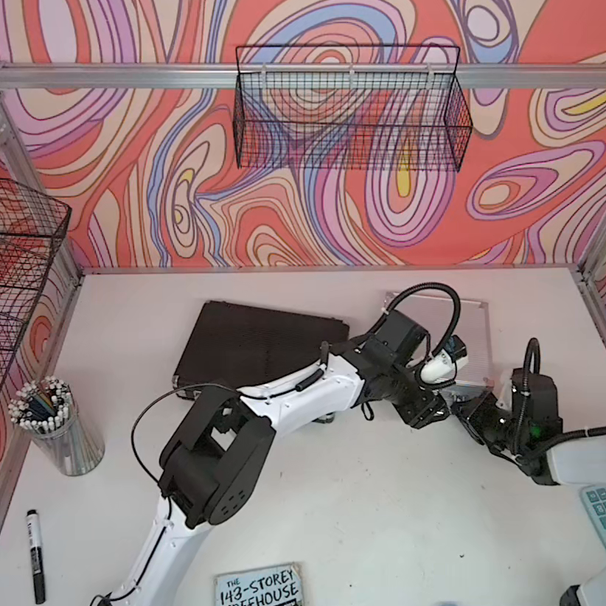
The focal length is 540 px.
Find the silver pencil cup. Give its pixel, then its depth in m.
(53, 419), 0.790 m
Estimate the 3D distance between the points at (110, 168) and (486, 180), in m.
0.748
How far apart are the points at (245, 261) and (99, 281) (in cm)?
33.4
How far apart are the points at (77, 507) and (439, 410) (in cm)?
61.1
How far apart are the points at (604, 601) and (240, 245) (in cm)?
91.1
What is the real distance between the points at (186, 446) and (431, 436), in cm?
52.8
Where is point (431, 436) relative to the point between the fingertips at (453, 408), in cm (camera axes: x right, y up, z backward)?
-4.5, -4.8, 2.1
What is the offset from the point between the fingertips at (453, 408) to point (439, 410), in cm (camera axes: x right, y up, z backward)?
-6.2, 2.1, 15.2
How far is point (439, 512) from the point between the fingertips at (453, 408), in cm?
19.1
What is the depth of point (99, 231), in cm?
118.0
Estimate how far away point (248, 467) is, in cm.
53.3
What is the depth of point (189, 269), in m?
1.256
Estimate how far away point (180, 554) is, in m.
0.585
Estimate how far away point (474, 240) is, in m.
1.208
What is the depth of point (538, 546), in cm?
85.6
